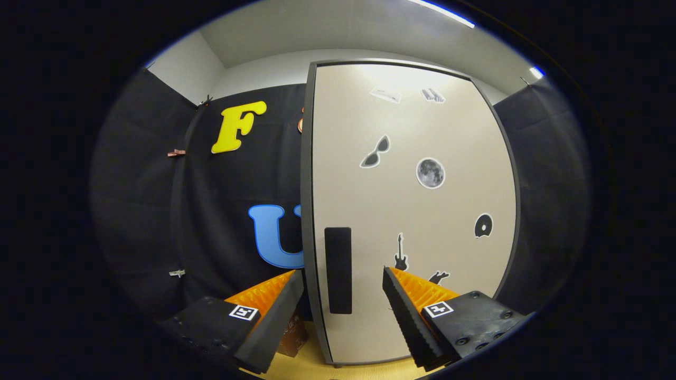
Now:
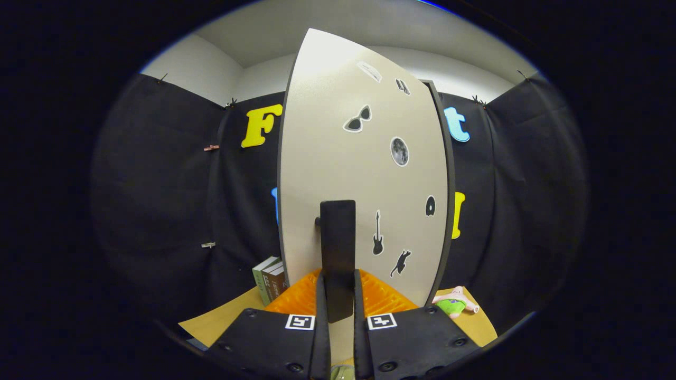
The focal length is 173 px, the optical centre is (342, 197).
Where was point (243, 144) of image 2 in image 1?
[213, 150]
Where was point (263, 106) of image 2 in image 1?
[243, 104]
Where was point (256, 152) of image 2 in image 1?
[229, 159]
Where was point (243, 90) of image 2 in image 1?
[221, 88]
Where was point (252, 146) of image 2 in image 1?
[224, 152]
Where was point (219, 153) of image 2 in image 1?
[185, 161]
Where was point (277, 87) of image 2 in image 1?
[261, 84]
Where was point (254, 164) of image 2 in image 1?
[226, 176]
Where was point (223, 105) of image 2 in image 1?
[196, 103]
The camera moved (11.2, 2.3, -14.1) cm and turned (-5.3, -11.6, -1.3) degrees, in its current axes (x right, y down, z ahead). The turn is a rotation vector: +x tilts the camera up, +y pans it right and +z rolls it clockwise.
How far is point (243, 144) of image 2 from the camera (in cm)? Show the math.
Same point in image 1: (213, 150)
Lens distortion: too large to triangulate
Depth ≈ 85.7 cm
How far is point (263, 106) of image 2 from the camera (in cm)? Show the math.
Same point in image 1: (243, 104)
Lens distortion: too large to triangulate
Depth ≈ 83.9 cm
